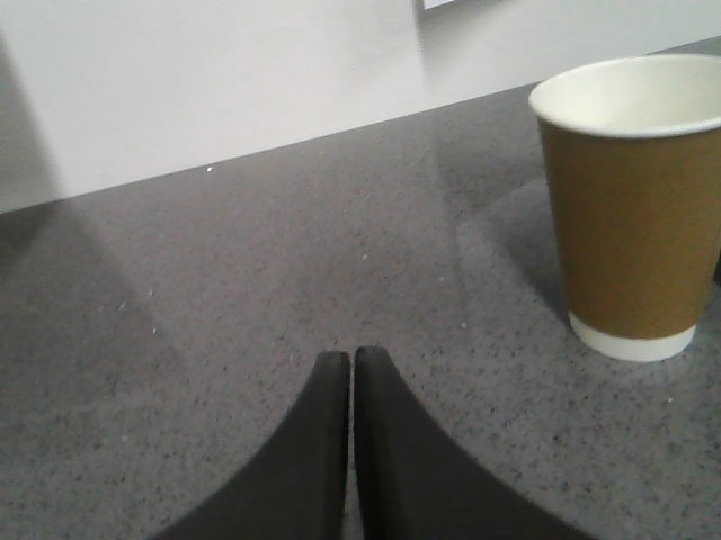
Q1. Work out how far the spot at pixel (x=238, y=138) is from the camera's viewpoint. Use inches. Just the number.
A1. 24.8

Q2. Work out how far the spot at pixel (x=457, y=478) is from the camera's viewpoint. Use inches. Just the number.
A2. 2.8

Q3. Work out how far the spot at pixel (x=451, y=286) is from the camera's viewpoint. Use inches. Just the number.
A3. 13.6

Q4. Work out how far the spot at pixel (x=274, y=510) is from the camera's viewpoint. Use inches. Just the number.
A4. 2.5

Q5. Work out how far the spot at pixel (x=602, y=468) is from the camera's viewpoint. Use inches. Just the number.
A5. 8.9

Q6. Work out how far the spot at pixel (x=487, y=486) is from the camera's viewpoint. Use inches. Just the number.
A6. 2.8

